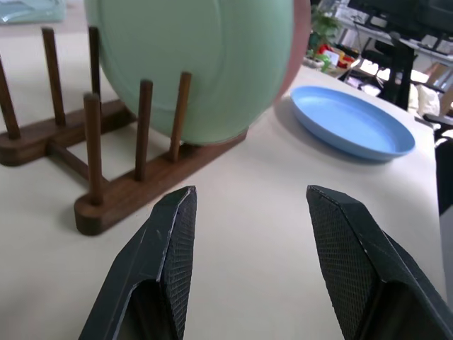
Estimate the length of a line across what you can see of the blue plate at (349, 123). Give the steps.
True span ≈ 18.8 cm
Edge pixels: (291, 96), (408, 152)
Span in pixels = √((408 - 291)² + (152 - 96)²) = 130 px
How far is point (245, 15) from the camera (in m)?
0.181
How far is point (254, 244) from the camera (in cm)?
22.1
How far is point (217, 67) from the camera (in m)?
0.202
